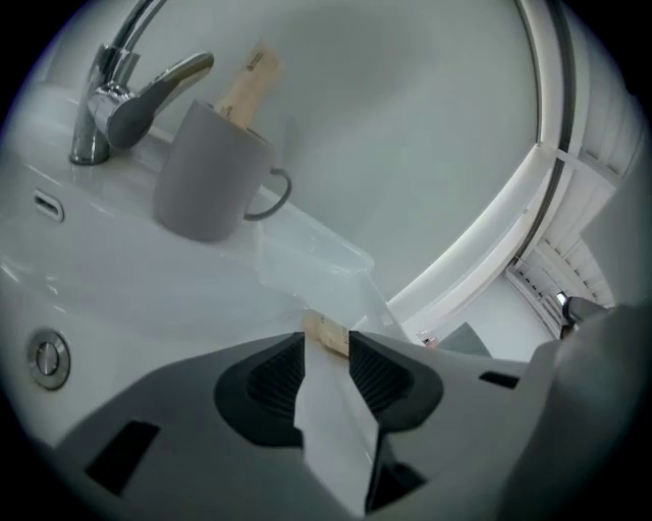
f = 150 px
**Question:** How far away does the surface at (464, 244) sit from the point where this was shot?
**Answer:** About 79.7 cm

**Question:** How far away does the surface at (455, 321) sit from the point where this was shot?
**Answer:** About 261.1 cm

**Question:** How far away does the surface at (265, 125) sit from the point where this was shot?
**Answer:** About 21.9 cm

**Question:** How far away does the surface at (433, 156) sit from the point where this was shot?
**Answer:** About 37.0 cm

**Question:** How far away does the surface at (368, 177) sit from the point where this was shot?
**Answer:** About 36.6 cm

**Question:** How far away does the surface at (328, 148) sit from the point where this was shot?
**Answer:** About 28.7 cm

